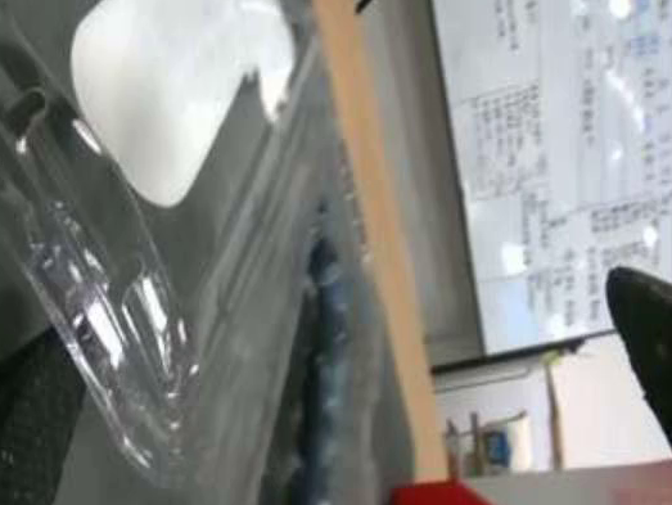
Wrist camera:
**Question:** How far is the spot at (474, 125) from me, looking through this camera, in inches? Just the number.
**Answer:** 103.2

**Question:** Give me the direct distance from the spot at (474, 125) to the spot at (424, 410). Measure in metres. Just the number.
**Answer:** 2.023

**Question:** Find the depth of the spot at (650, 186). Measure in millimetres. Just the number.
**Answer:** 2700

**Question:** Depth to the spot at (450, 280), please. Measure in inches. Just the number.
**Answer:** 129.5

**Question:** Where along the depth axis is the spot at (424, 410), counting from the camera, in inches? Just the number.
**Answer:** 28.4

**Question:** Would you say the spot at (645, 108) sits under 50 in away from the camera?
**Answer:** no

